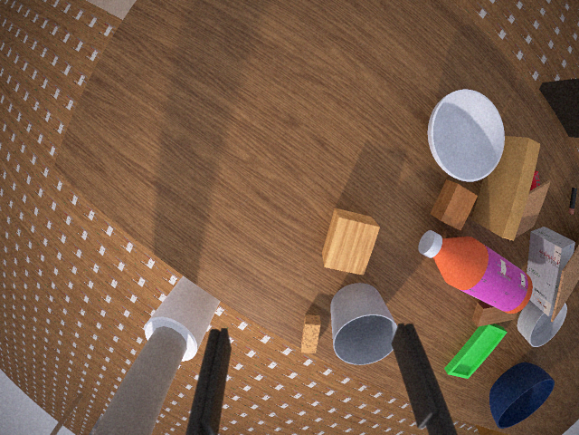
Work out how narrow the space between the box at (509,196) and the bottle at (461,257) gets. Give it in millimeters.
19 millimeters

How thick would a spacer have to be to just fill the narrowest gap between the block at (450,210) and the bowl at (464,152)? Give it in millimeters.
7 millimeters

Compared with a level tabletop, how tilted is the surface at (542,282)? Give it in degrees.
90°

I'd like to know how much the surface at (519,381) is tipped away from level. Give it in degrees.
83°

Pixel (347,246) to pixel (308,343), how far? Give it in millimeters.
159 millimeters

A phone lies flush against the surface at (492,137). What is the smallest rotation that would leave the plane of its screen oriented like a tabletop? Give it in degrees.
66°

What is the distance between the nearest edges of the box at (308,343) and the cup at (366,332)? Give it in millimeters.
15 millimeters

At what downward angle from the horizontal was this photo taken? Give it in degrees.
74°

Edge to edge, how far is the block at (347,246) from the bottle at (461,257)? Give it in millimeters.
62 millimeters

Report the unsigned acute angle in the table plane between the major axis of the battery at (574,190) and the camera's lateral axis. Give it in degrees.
87°

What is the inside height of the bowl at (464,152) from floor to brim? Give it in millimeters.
39 millimeters

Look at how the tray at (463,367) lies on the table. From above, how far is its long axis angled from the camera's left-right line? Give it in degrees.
65°

